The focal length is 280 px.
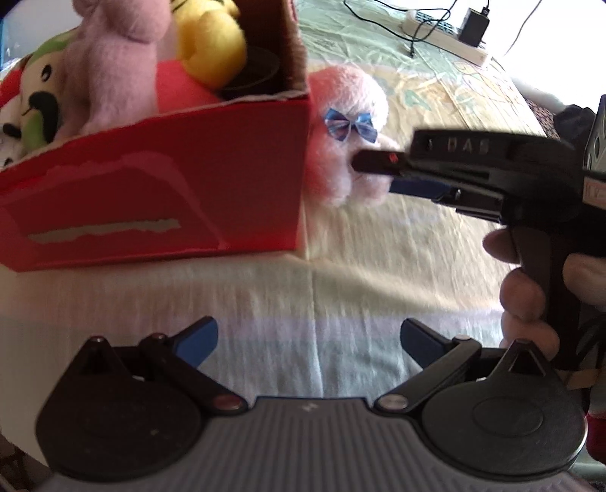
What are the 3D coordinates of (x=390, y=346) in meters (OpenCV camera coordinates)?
(0.053, 0.064, 0.180)

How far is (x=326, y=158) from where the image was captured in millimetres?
187

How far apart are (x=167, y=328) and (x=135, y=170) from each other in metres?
0.117

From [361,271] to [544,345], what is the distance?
13.2 cm

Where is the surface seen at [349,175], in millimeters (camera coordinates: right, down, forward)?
(25, -53, 188)

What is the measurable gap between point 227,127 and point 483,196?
166 mm

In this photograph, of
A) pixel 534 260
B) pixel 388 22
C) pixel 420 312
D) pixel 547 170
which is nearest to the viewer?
pixel 547 170

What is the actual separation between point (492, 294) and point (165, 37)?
294 millimetres

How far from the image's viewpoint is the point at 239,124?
86mm

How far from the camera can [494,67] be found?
362 millimetres

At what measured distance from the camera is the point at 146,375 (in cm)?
7.9

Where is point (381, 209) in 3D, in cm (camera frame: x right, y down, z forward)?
(5.5, -3.4, 21.8)

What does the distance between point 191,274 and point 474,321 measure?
21.5 cm

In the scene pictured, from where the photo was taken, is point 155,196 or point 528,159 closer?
point 528,159

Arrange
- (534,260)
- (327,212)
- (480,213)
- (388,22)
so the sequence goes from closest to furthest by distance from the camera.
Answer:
(534,260) < (480,213) < (327,212) < (388,22)

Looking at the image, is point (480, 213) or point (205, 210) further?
point (480, 213)

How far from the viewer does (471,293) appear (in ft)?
0.652

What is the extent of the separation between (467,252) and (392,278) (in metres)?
0.077

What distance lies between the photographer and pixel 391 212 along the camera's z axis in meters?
0.218

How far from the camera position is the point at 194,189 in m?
0.114

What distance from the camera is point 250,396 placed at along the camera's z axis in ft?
0.524

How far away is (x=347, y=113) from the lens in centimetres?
18.4

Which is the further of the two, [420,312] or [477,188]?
[420,312]
